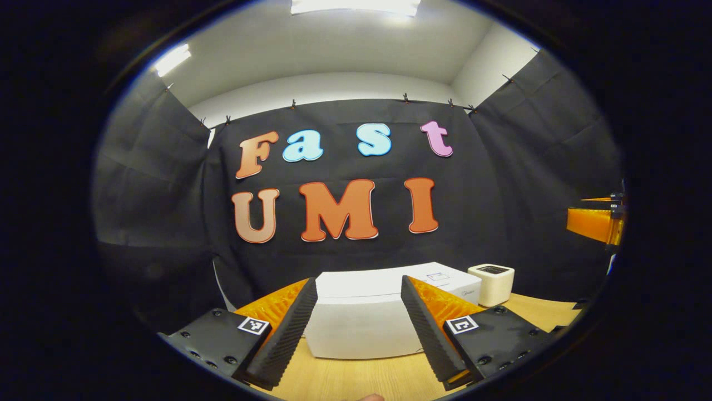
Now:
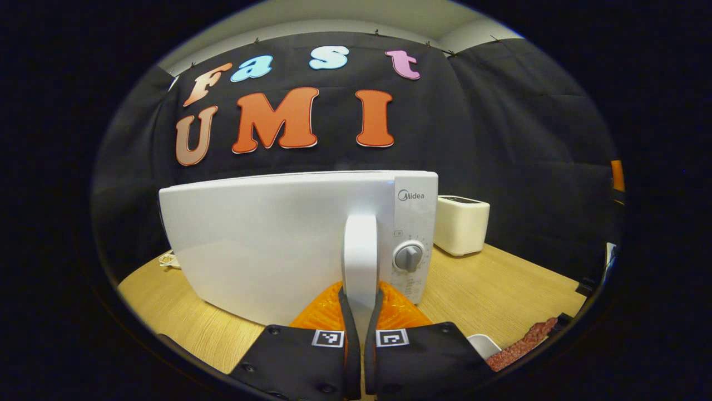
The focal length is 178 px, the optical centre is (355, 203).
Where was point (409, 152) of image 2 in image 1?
[450, 232]
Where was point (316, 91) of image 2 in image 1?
[372, 184]
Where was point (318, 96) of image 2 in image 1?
[374, 188]
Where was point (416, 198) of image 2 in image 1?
[470, 293]
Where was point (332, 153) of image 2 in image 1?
[389, 240]
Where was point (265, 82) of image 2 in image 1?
[320, 167]
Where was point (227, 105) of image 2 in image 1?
[288, 189]
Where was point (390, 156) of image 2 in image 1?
[436, 237]
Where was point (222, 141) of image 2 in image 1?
[288, 224]
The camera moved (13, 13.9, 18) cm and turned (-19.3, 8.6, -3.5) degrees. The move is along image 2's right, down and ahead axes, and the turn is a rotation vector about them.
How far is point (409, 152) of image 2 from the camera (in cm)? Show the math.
In image 1: (450, 232)
Lens distortion: too large to triangulate
Estimated depth ≈ 64.4 cm
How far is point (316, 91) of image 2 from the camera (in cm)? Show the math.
In image 1: (372, 184)
Lens distortion: too large to triangulate
Estimated depth ≈ 60.1 cm
